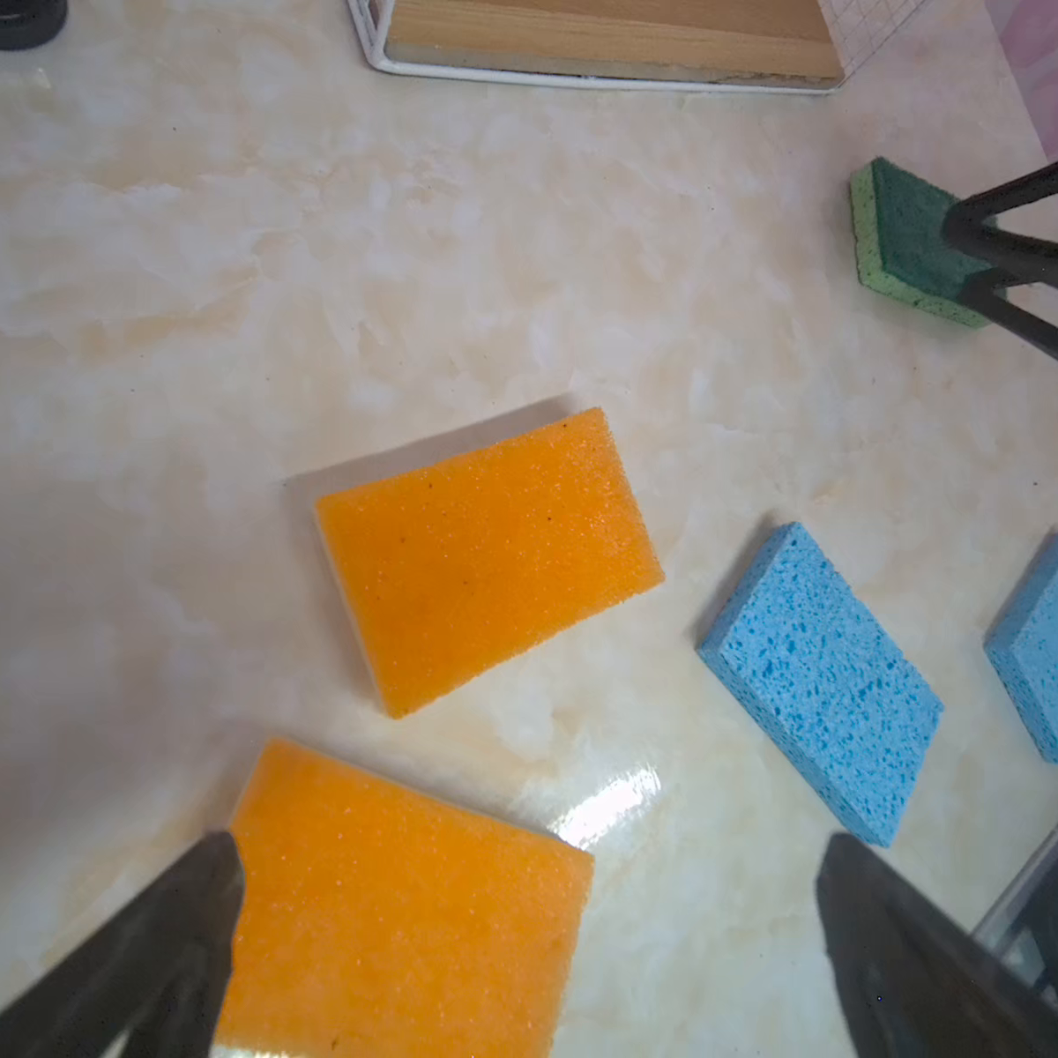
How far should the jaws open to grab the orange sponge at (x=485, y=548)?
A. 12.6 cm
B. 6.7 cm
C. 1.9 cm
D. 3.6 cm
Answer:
B
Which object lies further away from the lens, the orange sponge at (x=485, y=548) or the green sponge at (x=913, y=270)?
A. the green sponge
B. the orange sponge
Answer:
A
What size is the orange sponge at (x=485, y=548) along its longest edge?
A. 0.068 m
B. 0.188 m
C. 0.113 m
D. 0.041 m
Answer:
C
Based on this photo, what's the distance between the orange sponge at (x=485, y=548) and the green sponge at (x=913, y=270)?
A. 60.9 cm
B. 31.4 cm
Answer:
B
